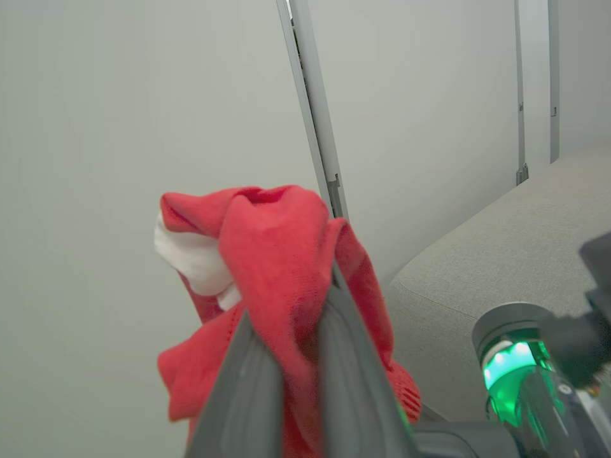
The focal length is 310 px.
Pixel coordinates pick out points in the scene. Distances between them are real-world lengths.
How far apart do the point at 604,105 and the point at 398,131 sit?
863 millimetres

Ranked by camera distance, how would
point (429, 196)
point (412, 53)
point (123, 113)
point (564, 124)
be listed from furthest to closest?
point (564, 124) → point (429, 196) → point (412, 53) → point (123, 113)

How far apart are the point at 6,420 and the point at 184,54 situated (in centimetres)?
66.8

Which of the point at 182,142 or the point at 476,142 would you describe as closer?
the point at 182,142

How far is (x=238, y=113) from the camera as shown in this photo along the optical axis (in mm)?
607

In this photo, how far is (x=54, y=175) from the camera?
0.459m

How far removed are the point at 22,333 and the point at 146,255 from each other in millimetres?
210

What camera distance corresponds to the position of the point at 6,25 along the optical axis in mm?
392

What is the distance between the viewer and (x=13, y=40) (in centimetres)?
40.0

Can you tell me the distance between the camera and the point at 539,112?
4.144 feet

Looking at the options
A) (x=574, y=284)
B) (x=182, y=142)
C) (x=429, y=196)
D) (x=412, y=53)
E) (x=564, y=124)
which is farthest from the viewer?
(x=564, y=124)

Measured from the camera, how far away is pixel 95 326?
0.531 metres

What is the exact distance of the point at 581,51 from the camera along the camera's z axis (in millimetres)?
1064

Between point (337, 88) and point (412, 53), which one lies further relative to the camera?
point (412, 53)

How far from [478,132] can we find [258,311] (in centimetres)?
132.6

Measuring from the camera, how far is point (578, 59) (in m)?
1.083

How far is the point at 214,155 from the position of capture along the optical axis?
0.596m

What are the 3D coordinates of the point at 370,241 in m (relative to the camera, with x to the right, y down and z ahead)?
(0.188, 0.035, 0.905)

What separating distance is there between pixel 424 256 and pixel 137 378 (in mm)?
606

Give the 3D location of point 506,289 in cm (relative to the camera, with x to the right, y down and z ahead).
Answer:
(30.3, 9.2, 46.6)

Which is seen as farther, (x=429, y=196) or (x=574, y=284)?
(x=429, y=196)

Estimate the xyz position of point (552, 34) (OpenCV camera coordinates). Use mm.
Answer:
(950, -751, 1125)

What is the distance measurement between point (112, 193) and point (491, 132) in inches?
51.53
